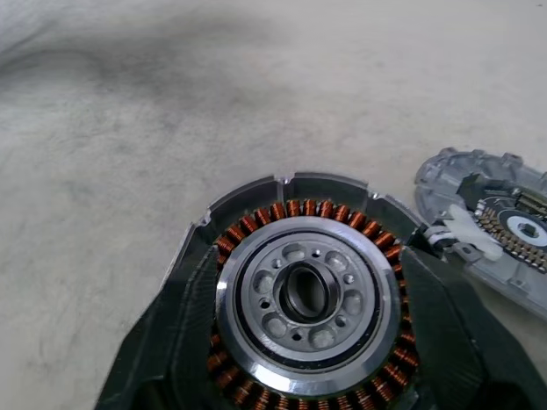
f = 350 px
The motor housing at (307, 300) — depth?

Along the camera's viewing axis, the motor housing at (307, 300) is 10.8 centimeters out.

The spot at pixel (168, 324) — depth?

Along the camera's viewing axis, the spot at pixel (168, 324) is 7.0 centimeters out.

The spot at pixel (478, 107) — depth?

Along the camera's viewing axis, the spot at pixel (478, 107) is 18.5 centimeters out.

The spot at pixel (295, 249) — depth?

Along the camera's viewing axis, the spot at pixel (295, 249) is 11.6 centimeters out.

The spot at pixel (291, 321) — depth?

Along the camera's viewing axis, the spot at pixel (291, 321) is 10.0 centimeters out.

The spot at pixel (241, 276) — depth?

Along the camera's viewing axis, the spot at pixel (241, 276) is 11.1 centimeters out.

